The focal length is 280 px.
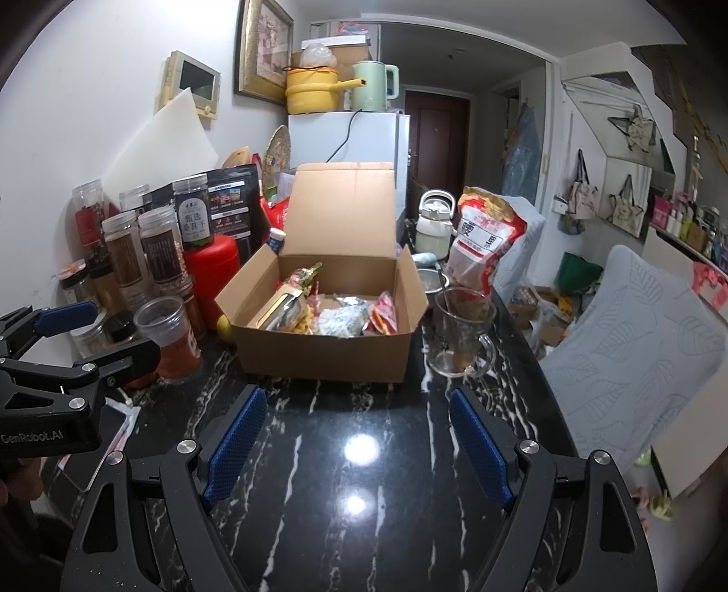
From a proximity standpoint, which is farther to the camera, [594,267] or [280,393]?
[594,267]

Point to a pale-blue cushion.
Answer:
(637, 342)

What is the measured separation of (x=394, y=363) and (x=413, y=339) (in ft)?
0.381

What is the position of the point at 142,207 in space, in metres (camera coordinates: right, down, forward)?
(-0.339, -0.162, 0.320)

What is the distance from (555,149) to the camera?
134.5 cm

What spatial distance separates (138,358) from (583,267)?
2.364m

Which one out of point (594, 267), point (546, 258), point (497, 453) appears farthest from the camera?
point (546, 258)

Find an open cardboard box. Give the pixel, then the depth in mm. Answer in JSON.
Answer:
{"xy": [319, 358], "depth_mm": 351}

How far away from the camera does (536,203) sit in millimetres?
1636

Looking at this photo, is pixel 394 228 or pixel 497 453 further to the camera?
pixel 394 228

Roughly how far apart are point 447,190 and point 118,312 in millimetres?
4035

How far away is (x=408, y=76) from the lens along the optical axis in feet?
8.138

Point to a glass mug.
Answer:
[460, 333]

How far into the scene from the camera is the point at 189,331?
0.352m

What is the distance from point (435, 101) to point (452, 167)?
39.09 inches

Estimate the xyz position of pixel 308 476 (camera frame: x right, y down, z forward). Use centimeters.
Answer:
(-5.4, 17.6, 25.9)

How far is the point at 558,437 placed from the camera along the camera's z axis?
0.282m

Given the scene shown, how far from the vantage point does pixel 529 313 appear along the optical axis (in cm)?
158.7

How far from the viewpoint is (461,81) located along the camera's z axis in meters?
2.289

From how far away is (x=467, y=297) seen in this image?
0.389 meters
